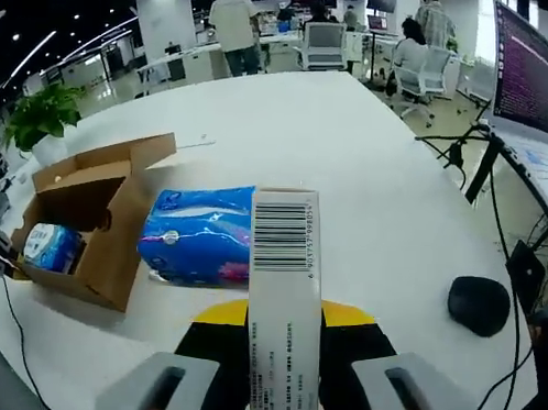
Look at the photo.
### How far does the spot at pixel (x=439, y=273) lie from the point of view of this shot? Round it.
9 inches

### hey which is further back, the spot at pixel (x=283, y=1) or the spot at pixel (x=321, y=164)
the spot at pixel (x=283, y=1)

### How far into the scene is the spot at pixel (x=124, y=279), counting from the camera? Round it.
9 inches

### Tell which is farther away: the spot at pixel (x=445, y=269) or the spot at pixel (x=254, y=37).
the spot at pixel (x=254, y=37)

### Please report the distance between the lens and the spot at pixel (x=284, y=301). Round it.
3 inches

